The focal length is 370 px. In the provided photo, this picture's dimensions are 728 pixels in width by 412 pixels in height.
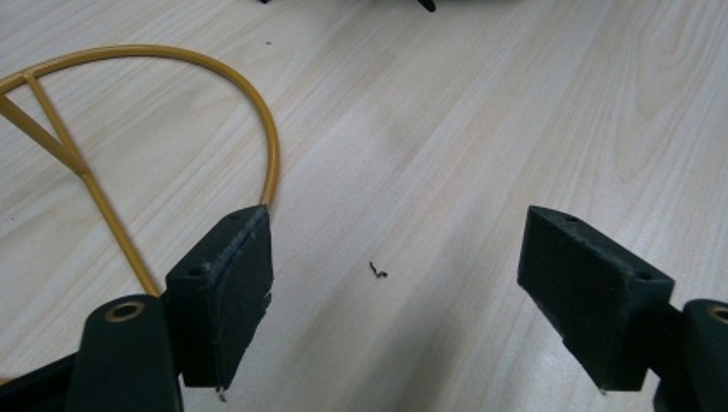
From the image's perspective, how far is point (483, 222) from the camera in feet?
0.492

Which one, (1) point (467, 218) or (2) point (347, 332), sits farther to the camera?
(1) point (467, 218)

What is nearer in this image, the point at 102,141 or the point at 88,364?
the point at 88,364

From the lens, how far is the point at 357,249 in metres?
0.144

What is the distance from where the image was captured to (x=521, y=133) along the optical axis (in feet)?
0.563

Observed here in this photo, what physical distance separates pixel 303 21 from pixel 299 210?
11.9 cm

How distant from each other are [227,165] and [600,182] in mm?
161

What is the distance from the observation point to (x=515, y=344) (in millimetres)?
128

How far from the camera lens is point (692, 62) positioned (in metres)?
0.193

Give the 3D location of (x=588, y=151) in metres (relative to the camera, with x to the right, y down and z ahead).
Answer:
(0.101, -0.024, 0.166)

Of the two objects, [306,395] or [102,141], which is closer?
[306,395]

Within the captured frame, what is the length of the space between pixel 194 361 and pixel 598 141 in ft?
0.592

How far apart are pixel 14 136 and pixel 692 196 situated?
29.8 cm

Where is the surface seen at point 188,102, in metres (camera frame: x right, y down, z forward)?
(-0.085, -0.050, 0.178)

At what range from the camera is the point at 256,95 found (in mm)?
176

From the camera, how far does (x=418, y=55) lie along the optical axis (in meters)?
0.195

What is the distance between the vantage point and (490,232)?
0.485ft
